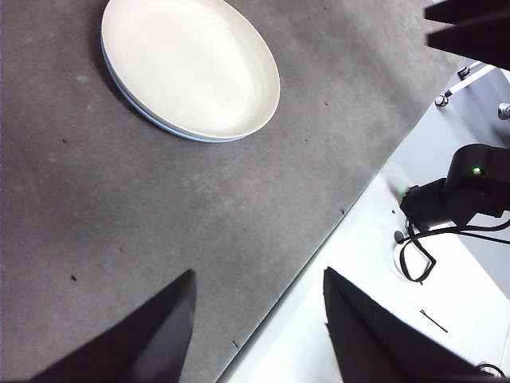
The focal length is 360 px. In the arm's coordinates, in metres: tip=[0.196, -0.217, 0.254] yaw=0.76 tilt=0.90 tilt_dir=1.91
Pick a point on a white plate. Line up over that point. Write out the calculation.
White plate: at (192, 65)
Where the gripper would land: (138, 330)
Error right in the image ~ 0.018 m
Error up in the image ~ 0.289 m
Image right, in the arm's axes = (cos(yaw), sin(yaw)) = (cos(0.76), sin(0.76)) = (0.725, 0.689)
Image up, in the arm's axes = (-sin(yaw), cos(yaw)) = (-0.689, 0.725)
Move = error right * image right + error up * image up = 0.018 * (0.725, 0.689) + 0.289 * (-0.689, 0.725) = (-0.186, 0.222) m
Goal = tip + move = (0.196, -0.217) + (-0.186, 0.222) = (0.010, 0.005) m
Distance to move = sqrt((-0.186)**2 + 0.222**2) = 0.290 m
Lined up before moving (within 0.02 m)? 0.290 >= 0.02, so no
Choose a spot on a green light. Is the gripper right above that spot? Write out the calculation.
Green light: at (476, 171)
Where the gripper would land: (138, 330)
Error right in the image ~ 0.360 m
Error up in the image ~ 0.187 m
Image right, in the arm's axes = (cos(yaw), sin(yaw)) = (cos(0.76), sin(0.76)) = (0.725, 0.689)
Image up, in the arm's axes = (-sin(yaw), cos(yaw)) = (-0.689, 0.725)
Move = error right * image right + error up * image up = 0.360 * (0.725, 0.689) + 0.187 * (-0.689, 0.725) = (0.132, 0.384) m
Goal = tip + move = (0.196, -0.217) + (0.132, 0.384) = (0.328, 0.167) m
Distance to move = sqrt(0.132**2 + 0.384**2) = 0.406 m
Lined up (within 0.02 m)? 0.406 >= 0.02, so no
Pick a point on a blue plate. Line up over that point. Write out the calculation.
Blue plate: at (158, 124)
Where the gripper would land: (138, 330)
Error right in the image ~ -0.012 m (as if seen from straight overhead; perspective puts the point's pixel right of the landing spot)
Error up in the image ~ 0.194 m
Image right, in the arm's axes = (cos(yaw), sin(yaw)) = (cos(0.76), sin(0.76)) = (0.725, 0.689)
Image up, in the arm's axes = (-sin(yaw), cos(yaw)) = (-0.689, 0.725)
Move = error right * image right + error up * image up = -0.012 * (0.725, 0.689) + 0.194 * (-0.689, 0.725) = (-0.142, 0.132) m
Goal = tip + move = (0.196, -0.217) + (-0.142, 0.132) = (0.054, -0.085) m
Distance to move = sqrt((-0.142)**2 + 0.132**2) = 0.194 m
Lined up before moving (within 0.02 m)? 0.194 >= 0.02, so no
